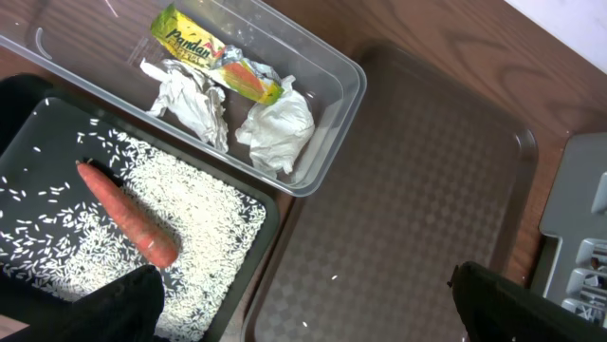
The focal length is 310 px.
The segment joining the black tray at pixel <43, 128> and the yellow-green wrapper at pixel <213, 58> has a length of 17.7 centimeters.
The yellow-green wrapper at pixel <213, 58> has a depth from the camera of 31.3 centimeters.
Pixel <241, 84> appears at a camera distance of 29.8 centimeters.
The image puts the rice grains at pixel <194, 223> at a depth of 32.4 centimeters.
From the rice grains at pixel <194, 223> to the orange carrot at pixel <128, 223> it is 6.2 centimeters.
